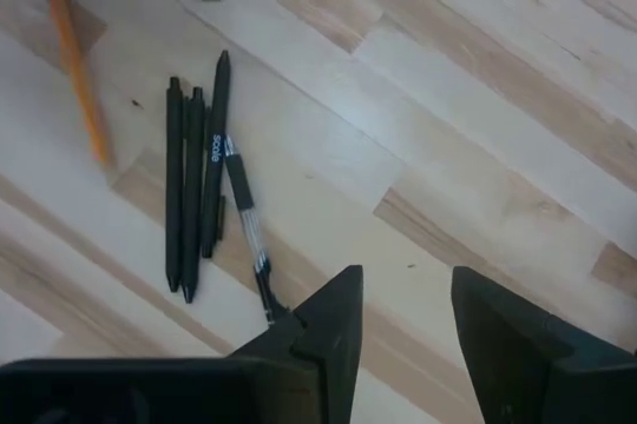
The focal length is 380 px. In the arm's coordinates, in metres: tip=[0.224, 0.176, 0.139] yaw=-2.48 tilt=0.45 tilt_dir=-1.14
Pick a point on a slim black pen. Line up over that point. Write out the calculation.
Slim black pen: pixel (238, 180)
Where the gripper would land: (363, 260)
Error right in the image ≈ -0.085 m
Error up in the image ≈ 0.054 m
Image right, in the arm's axes = (cos(yaw), sin(yaw)) = (cos(-2.48), sin(-2.48)) = (-0.789, -0.614)
Image up, in the arm's axes = (-sin(yaw), cos(yaw)) = (0.614, -0.789)
Move = error right × image right + error up × image up = -0.085 × (-0.789, -0.614) + 0.054 × (0.614, -0.789) = (0.100, 0.010) m
Target = tip + move = (0.224, 0.176) + (0.100, 0.010) = (0.324, 0.186) m
Length of the move = √(0.100² + 0.010²) = 0.100 m
Lined up before the move (within 0.02 m)? 0.100 ≥ 0.02, so no
